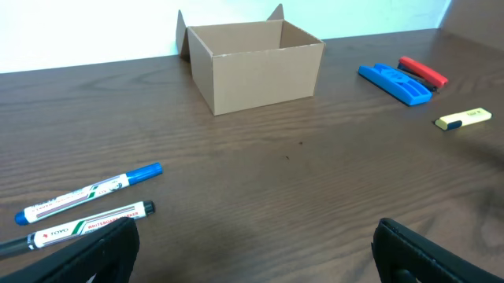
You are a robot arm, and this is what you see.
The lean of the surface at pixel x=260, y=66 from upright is 3 degrees.
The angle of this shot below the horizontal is 40 degrees.
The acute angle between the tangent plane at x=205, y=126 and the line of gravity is 90 degrees.
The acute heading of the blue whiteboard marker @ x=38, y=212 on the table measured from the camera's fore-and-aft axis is 54 degrees.
